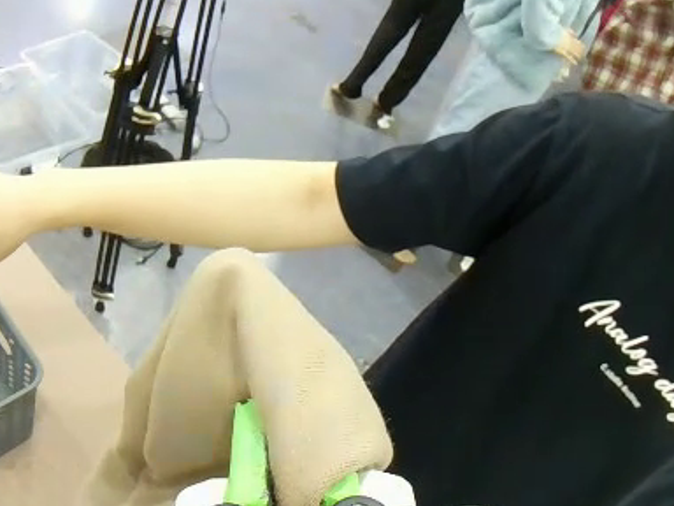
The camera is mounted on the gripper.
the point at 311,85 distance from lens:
10.1ft
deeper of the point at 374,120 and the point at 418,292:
the point at 374,120
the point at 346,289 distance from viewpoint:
7.3ft
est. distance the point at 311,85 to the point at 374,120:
1.2ft
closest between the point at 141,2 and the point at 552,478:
the point at 552,478
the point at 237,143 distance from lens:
8.3ft
